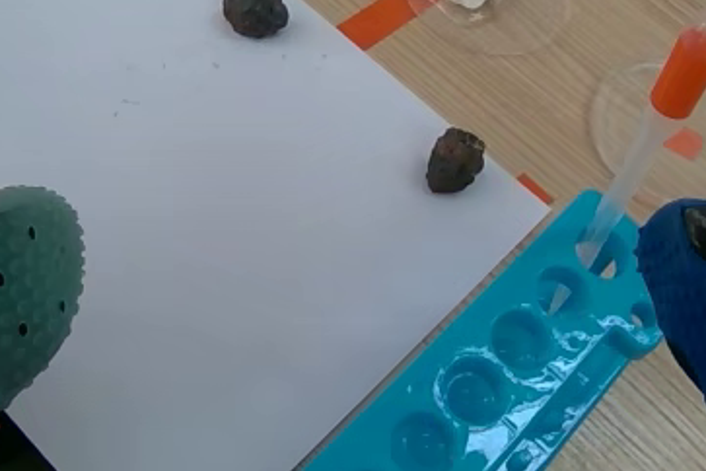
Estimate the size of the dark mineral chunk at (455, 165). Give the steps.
Physical size ≈ 2.7 cm
Opposite edges: (455, 129), (455, 191)
Apparent size = 191 - 129 = 62 px
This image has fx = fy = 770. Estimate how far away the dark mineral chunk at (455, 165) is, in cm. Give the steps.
Distance from the camera = focal length × physical size / apparent size = 770 × 2.7 / 62 = 33.5 cm
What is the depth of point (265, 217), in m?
0.311
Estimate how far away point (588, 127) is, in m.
0.371
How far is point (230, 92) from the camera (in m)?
0.338
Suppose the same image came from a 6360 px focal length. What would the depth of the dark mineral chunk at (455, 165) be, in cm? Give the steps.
Distance from the camera = focal length × physical size / apparent size = 6360 × 2.7 / 62 = 277.0 cm
